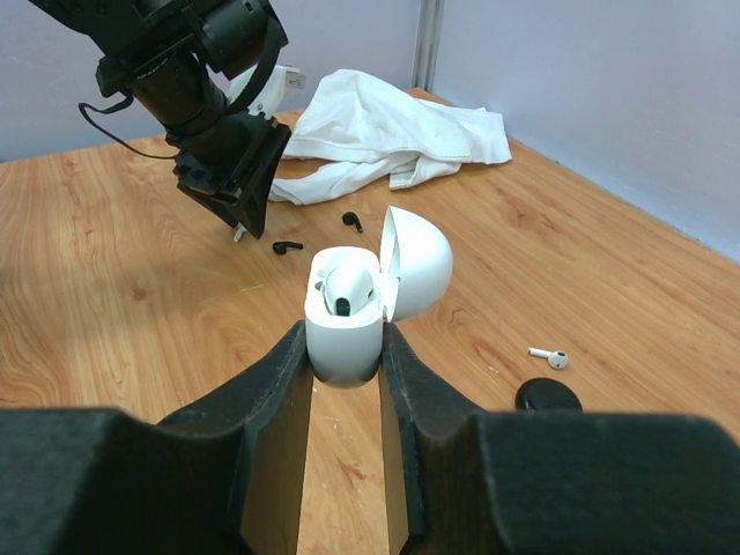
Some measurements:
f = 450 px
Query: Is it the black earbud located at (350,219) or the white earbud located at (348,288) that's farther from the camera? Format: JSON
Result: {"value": "black earbud"}
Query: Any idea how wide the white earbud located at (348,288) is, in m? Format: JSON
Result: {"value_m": 0.013}
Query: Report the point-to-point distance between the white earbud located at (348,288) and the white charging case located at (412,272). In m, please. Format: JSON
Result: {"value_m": 0.017}
